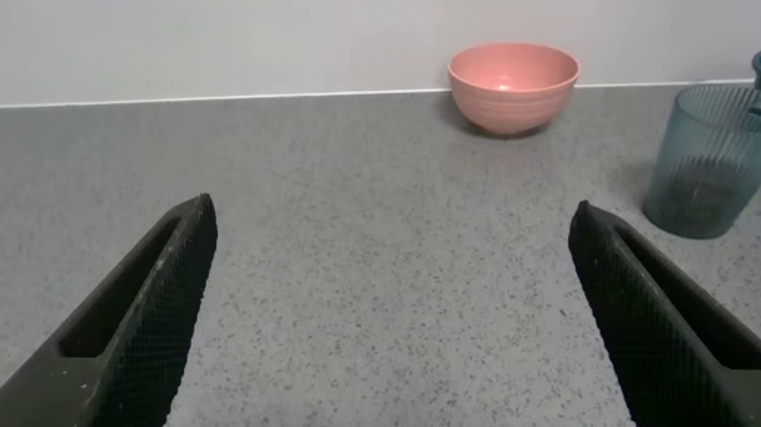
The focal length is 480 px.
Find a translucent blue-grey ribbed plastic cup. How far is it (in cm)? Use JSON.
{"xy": [723, 149], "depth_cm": 35.1}
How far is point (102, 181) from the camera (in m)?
0.545
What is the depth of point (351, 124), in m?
0.612
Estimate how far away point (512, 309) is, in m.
0.362
